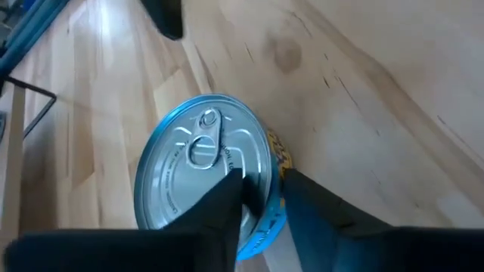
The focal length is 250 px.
Q: Along the viewing direction, how far away is the tin at (210, 139) in m? Round it. Tell me briefly.
A: 0.12 m.
